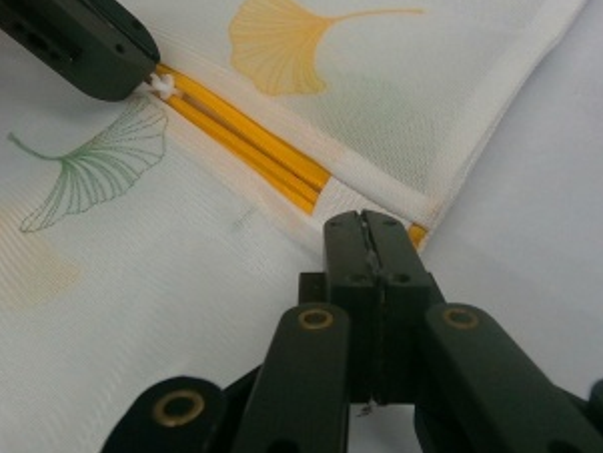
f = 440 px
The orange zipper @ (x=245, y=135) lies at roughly 0.133 metres from the camera.
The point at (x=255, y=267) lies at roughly 0.120 metres from the camera.
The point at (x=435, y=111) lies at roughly 0.121 metres from the camera.
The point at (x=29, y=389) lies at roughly 0.118 metres from the camera.
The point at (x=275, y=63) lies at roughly 0.139 metres from the camera.
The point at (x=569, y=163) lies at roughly 0.114 metres from the camera.
